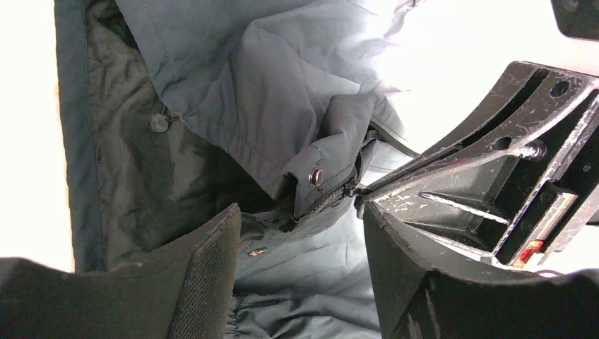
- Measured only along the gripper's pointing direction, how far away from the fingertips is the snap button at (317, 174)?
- About 18 mm along the axis.
